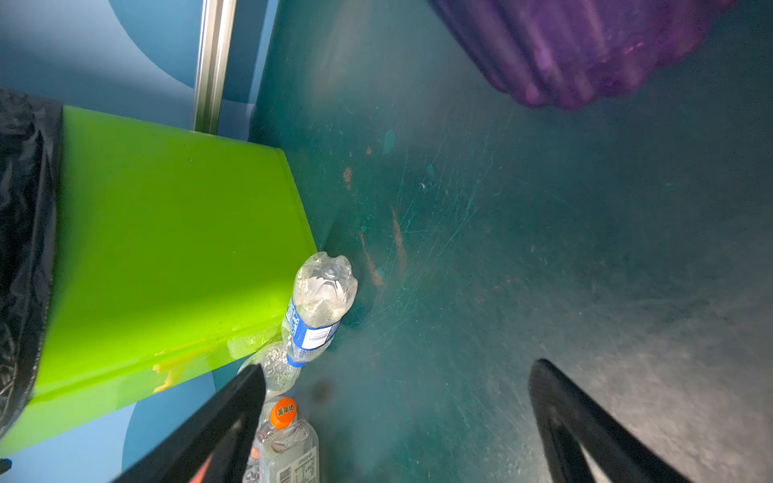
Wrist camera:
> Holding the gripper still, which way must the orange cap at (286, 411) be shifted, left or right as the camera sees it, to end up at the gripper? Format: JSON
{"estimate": "right"}
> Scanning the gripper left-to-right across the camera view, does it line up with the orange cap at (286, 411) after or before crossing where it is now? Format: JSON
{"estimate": "before"}
